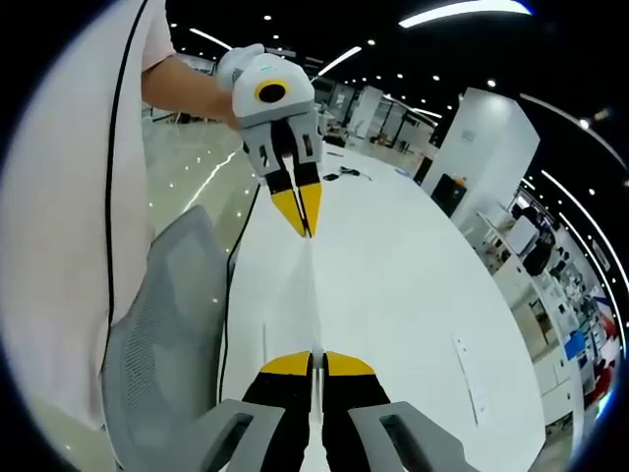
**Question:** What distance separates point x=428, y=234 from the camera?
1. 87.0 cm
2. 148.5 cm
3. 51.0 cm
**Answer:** 1.

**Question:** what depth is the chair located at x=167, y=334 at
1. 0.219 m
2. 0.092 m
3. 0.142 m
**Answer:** 1.

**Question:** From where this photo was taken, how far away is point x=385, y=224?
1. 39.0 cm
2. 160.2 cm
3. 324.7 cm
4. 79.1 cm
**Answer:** 4.

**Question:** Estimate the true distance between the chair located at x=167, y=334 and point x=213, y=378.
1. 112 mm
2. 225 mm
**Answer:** 1.

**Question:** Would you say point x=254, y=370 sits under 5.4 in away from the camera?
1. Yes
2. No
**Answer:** 2.

